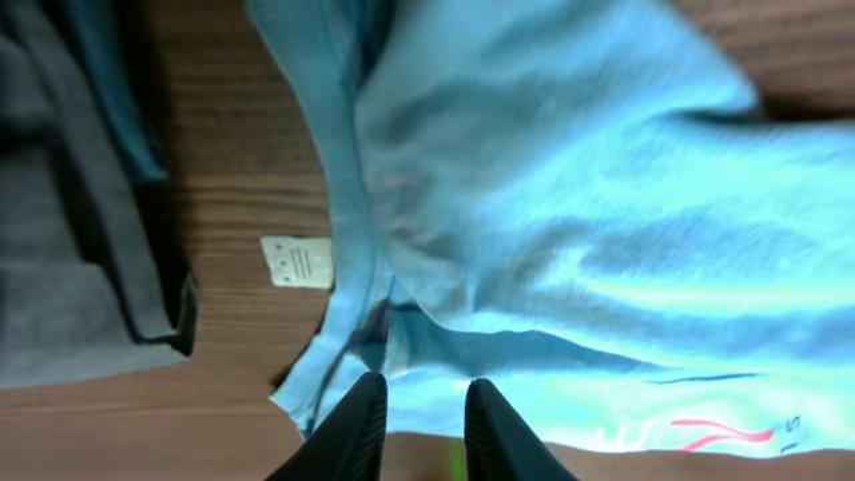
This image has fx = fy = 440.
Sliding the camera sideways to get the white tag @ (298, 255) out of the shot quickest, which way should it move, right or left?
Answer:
Right.
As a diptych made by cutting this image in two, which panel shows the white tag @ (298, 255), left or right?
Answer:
Left.
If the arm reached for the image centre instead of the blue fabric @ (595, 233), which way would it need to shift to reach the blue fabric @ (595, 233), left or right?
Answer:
Right.
